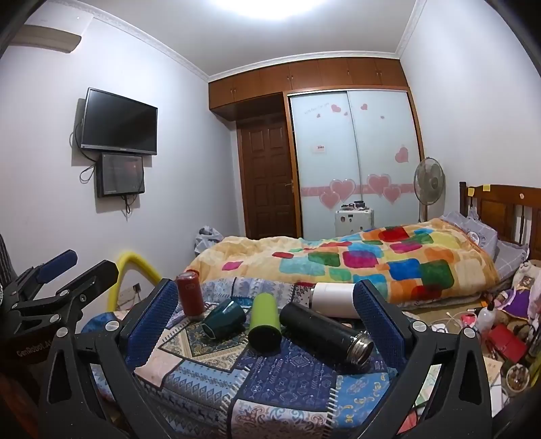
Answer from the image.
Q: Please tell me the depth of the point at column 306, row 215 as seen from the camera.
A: 231 cm
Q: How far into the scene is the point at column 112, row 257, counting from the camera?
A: 114 cm
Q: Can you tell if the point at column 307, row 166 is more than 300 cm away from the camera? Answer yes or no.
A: No
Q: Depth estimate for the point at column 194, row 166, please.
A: 214 cm
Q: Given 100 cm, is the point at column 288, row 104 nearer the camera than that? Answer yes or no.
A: No
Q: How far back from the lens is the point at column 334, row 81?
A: 189 cm
